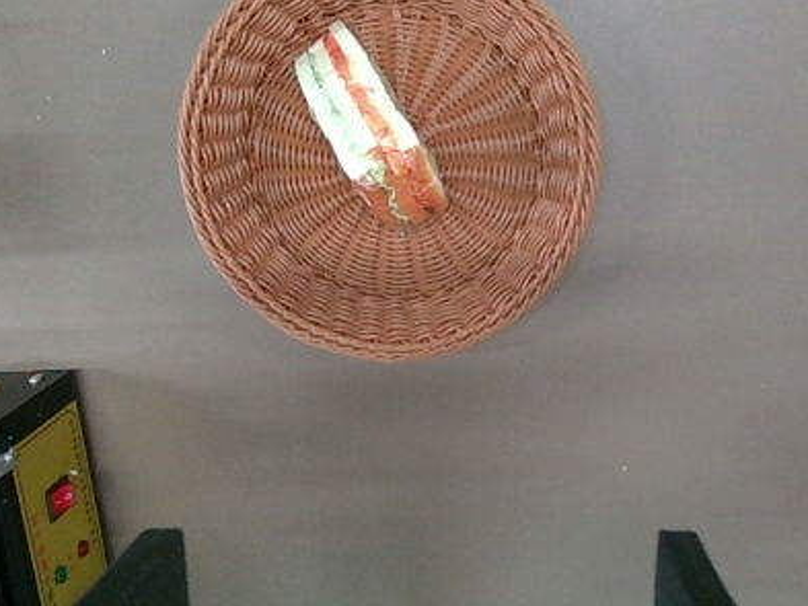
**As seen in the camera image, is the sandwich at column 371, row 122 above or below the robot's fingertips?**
The sandwich at column 371, row 122 appears above the robot's fingertips in the camera image.

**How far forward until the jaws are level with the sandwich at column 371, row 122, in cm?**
Around 35.4 centimetres forward.

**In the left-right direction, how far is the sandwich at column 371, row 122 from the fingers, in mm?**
I'd say 58 millimetres to the left.

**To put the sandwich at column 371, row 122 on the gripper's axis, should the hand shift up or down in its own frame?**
It's up.

